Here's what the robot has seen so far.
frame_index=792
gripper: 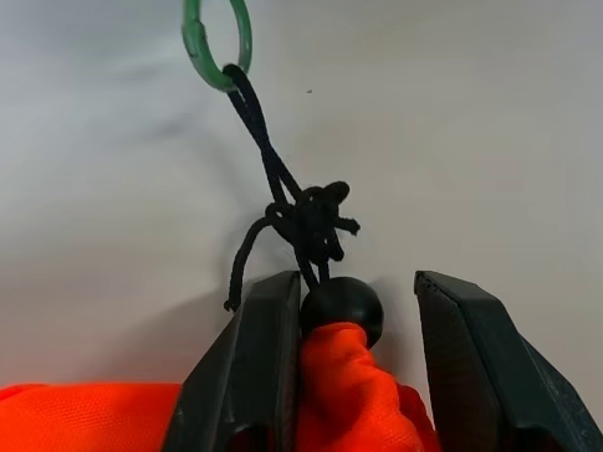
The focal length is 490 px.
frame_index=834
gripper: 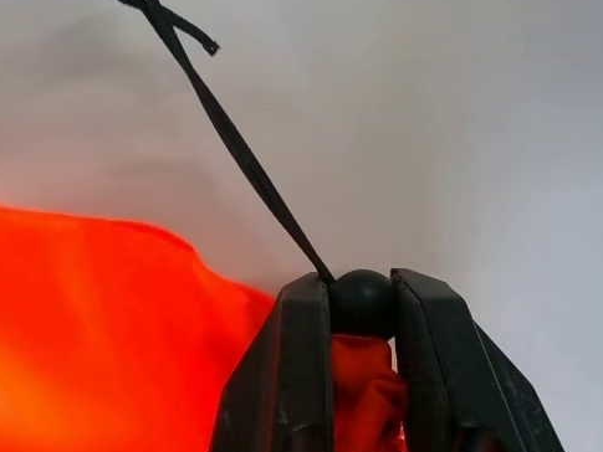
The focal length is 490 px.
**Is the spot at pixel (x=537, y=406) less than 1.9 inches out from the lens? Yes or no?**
No

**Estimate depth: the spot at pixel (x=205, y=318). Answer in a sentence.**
Along the camera's viewing axis, the spot at pixel (x=205, y=318) is 4.2 inches out.

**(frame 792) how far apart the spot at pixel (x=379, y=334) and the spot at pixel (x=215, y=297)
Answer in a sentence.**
The estimated distance from the spot at pixel (x=215, y=297) to the spot at pixel (x=379, y=334) is 1.4 inches.

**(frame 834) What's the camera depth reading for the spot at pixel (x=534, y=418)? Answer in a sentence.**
The camera is separated from the spot at pixel (x=534, y=418) by 2.4 inches.

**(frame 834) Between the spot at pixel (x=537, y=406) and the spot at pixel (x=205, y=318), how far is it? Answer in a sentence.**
Taking depth into account, the spot at pixel (x=205, y=318) and the spot at pixel (x=537, y=406) are 2.7 inches apart.

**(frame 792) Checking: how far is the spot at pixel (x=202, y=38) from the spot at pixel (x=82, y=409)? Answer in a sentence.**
In the real scene, the spot at pixel (x=202, y=38) and the spot at pixel (x=82, y=409) are separated by 2.9 inches, point to point.

